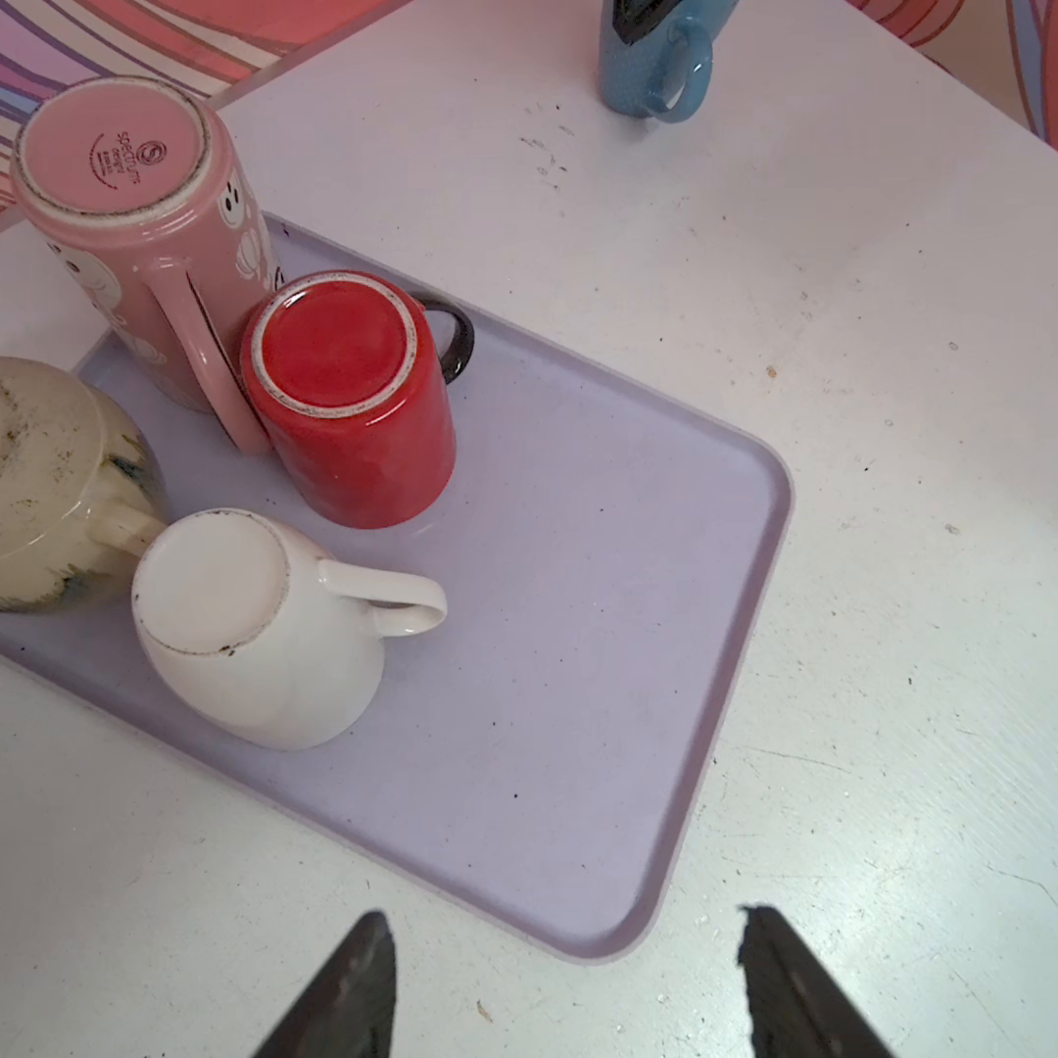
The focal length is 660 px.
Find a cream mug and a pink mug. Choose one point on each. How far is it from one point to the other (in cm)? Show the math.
Cream mug: at (262, 622), depth ~ 22.4 cm
Pink mug: at (124, 165), depth ~ 27.0 cm
Difference in the image plane ~ 18.9 cm
Depth difference = 27.0 - 22.4 = 4.6 cm
Total distance = sqrt(difference in the image plane**2 + depth difference**2) = sqrt(18.9**2 + 4.6**2) = 19.5 cm
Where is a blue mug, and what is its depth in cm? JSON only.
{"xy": [640, 87], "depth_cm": 43.3}
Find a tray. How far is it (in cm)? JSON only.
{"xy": [516, 769], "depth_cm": 31.4}
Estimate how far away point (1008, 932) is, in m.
0.31
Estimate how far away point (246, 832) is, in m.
0.30
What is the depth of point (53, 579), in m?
0.27
